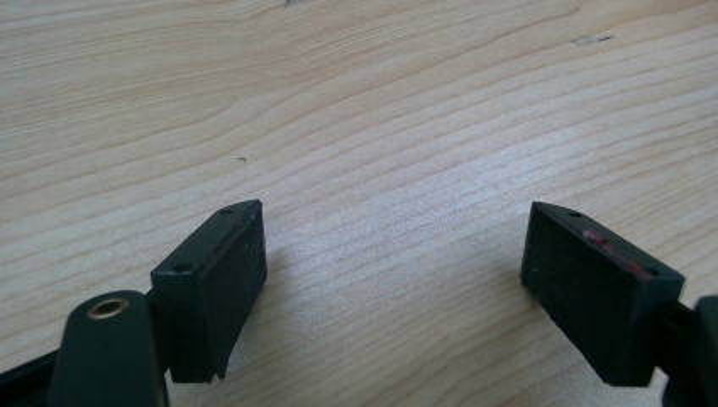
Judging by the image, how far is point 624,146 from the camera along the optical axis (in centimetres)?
12.8

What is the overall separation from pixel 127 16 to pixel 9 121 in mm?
65

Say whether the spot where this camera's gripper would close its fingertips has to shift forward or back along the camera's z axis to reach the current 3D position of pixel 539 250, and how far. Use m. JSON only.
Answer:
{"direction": "back", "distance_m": 0.027}

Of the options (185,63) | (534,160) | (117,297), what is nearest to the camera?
(117,297)

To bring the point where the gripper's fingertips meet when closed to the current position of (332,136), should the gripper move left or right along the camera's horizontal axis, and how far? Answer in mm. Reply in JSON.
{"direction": "left", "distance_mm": 19}

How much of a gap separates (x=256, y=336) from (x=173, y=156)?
2.71 inches

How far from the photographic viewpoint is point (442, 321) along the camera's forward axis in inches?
3.99

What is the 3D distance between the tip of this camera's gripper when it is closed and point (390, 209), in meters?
0.007

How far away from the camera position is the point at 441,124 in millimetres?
133

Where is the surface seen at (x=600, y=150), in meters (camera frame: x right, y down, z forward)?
(0.084, -0.019, 0.128)

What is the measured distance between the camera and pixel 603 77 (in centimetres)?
14.4

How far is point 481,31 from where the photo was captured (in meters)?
0.157

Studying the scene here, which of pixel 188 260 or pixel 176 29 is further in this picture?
pixel 176 29

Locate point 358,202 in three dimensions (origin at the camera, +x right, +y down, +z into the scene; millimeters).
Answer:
(0, 0, 118)

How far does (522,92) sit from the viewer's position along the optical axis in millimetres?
140

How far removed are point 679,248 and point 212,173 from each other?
0.488 ft

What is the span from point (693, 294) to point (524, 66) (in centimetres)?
9.6

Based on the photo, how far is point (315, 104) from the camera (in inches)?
5.41

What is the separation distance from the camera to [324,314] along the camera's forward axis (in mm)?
102

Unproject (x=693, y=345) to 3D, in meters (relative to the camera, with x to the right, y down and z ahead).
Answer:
(0.051, 0.021, 0.056)

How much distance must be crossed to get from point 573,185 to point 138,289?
13.9 centimetres

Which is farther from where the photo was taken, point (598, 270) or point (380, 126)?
point (380, 126)

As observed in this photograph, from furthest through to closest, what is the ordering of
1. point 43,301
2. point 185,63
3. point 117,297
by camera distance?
point 185,63
point 43,301
point 117,297

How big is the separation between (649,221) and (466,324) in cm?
6.9

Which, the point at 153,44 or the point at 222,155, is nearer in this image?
the point at 222,155

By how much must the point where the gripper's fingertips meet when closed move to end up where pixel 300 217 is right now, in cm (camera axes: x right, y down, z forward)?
(-2.8, -0.3, 0.2)

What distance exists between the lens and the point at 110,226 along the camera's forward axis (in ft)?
0.373
